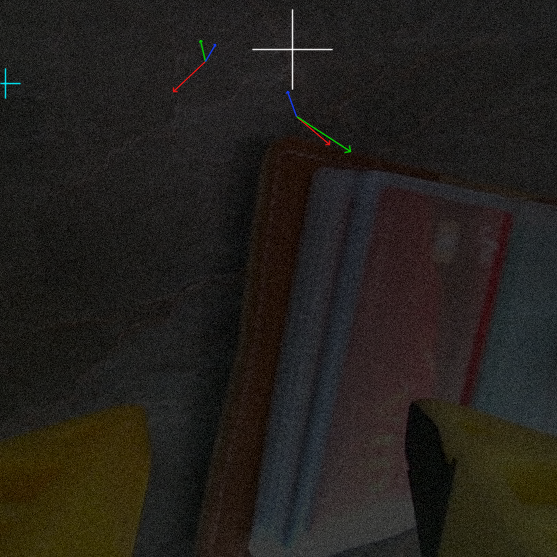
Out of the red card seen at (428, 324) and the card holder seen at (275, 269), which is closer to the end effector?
the card holder
